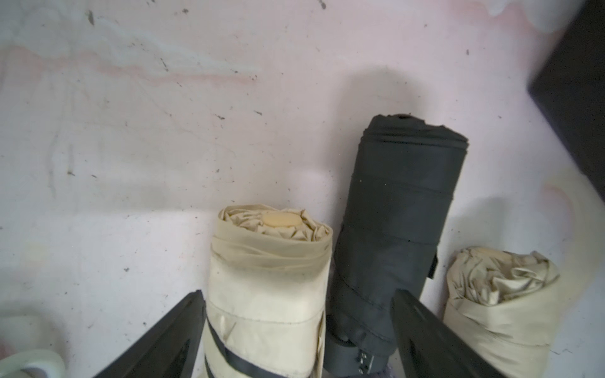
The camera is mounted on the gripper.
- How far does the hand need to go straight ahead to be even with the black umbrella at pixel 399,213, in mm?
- 31 mm.
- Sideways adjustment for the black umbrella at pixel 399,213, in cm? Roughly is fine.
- Right 5 cm.
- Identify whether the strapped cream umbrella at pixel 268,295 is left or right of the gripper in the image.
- Left.
